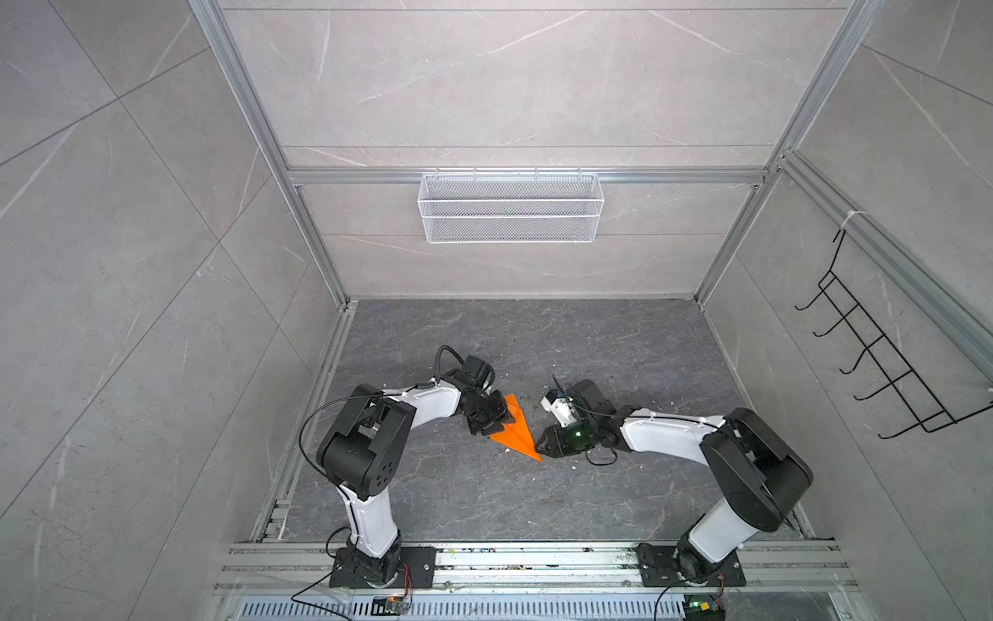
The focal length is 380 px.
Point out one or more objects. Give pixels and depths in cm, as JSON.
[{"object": "white wire mesh basket", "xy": [467, 213], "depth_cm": 95.9}, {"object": "white vented cable duct", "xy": [247, 607], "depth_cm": 70.9}, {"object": "aluminium mounting rail", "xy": [244, 566], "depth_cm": 75.8}, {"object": "black wire hook rack", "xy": [888, 392], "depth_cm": 65.3}, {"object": "white cable tie", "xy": [851, 212], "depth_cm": 71.5}]
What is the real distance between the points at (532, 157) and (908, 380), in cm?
84.9
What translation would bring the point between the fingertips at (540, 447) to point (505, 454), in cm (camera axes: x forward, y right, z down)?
1.3, -8.2, 1.9
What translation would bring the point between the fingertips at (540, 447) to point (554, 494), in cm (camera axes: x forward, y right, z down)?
-4.6, 2.8, 9.0
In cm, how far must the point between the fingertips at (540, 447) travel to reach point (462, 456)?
18.6
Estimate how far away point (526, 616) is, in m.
0.70
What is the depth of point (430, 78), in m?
0.79
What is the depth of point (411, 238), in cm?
109.6
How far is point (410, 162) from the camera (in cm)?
92.7
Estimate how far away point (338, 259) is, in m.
1.16
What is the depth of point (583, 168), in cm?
93.4
